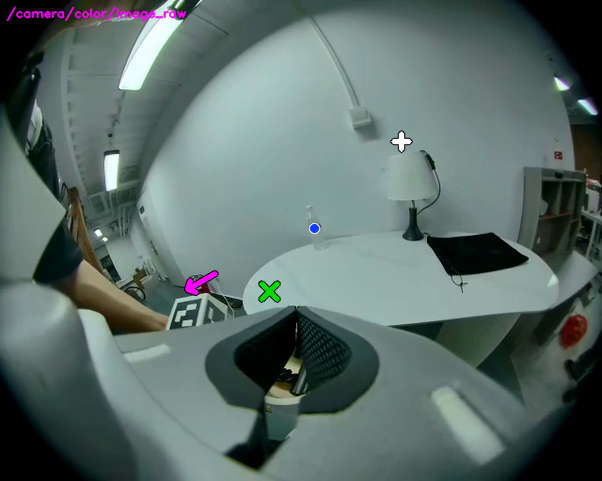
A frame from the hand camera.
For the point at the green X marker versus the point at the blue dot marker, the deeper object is the point at the blue dot marker.
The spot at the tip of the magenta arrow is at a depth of 236.0 cm.
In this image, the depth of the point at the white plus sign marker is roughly 47.5 cm.
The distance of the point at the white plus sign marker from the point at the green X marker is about 82.4 cm.
